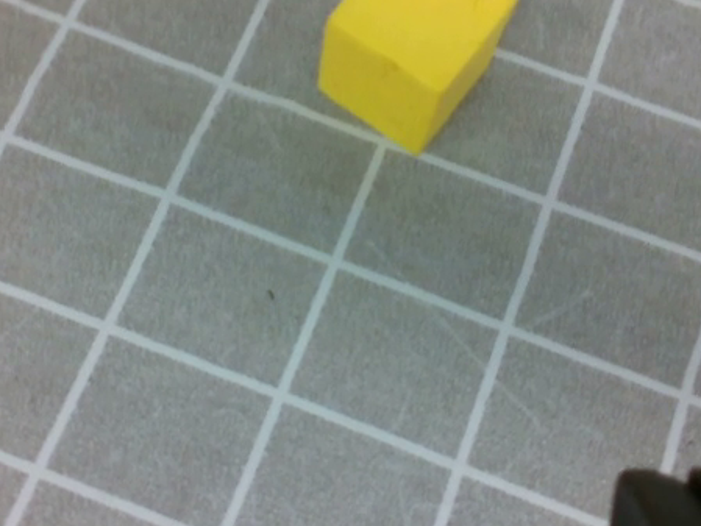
By my estimate, the spot at (63, 390) is twenty-four centimetres from the camera.
The camera sees the spot at (514, 334) at a depth of twenty-five centimetres.
The straight-line distance between the spot at (61, 94) and the spot at (358, 56) is nine centimetres.
From the viewpoint of this photo, the spot at (61, 94) is twenty-six centimetres away.
The distance between the lens and the spot at (637, 199) is twenty-seven centimetres.
